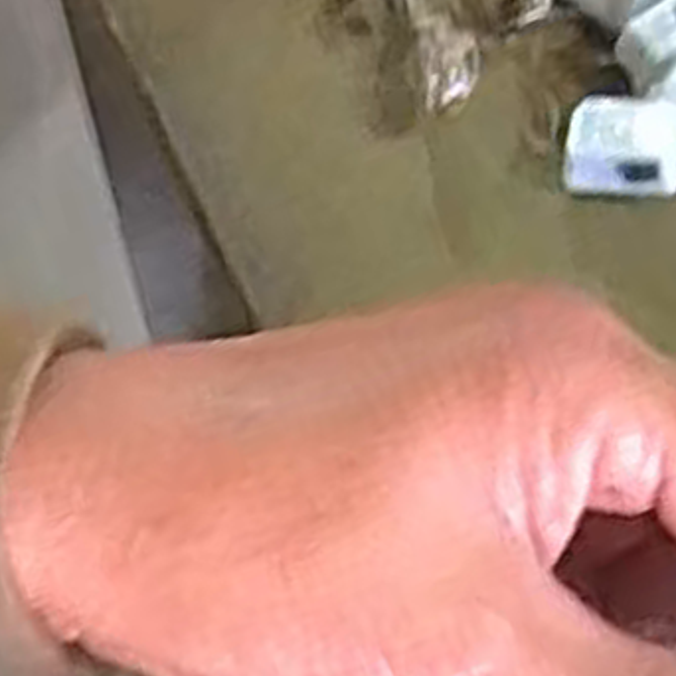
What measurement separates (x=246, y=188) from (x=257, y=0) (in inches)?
2.17

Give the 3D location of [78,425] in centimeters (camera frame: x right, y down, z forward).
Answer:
(-3.7, 1.2, 22.1)

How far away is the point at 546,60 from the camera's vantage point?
0.386m

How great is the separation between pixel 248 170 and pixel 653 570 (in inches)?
6.47

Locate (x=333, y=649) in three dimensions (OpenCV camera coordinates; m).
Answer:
(-0.001, 0.042, 0.215)

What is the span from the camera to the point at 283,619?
0.213 metres

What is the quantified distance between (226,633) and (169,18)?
225 mm

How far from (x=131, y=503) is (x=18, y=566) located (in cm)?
2.0

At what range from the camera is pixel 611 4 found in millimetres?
384

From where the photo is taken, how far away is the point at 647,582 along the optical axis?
26.3 cm

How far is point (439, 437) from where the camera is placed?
0.219 metres

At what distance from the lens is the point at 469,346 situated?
0.742 ft

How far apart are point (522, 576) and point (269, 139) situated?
0.627ft

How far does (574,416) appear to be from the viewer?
0.222m

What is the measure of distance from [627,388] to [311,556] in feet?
0.169

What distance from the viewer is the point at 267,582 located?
21.1 centimetres

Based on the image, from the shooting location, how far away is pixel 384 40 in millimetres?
396

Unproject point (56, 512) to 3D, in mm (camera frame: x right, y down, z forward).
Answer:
(-39, 24, 217)
